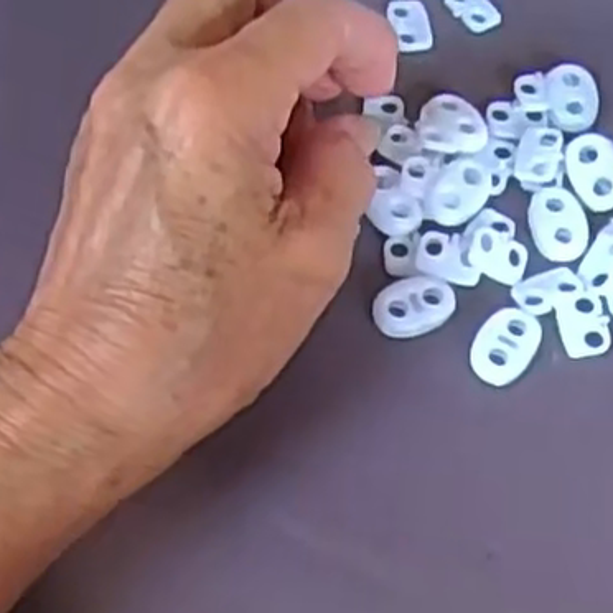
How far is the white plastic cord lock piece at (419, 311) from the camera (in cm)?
28.9
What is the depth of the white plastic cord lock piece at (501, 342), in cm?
28.5
